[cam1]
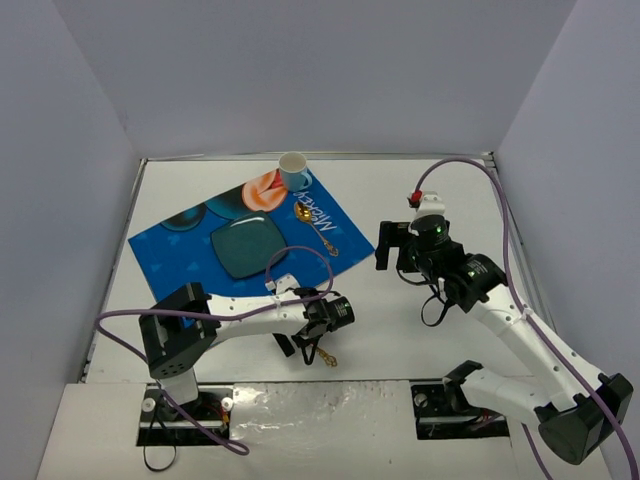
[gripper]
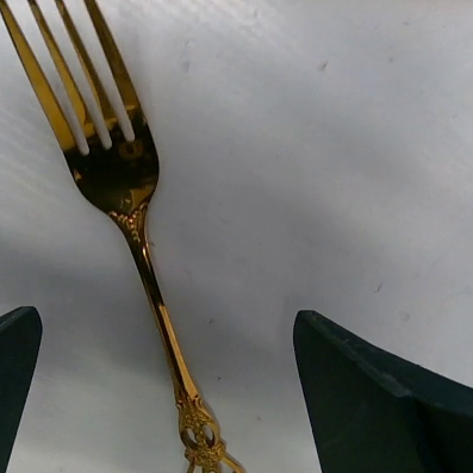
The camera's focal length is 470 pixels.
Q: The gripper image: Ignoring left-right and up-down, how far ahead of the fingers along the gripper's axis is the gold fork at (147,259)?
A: 0.6 inches in the pointing direction.
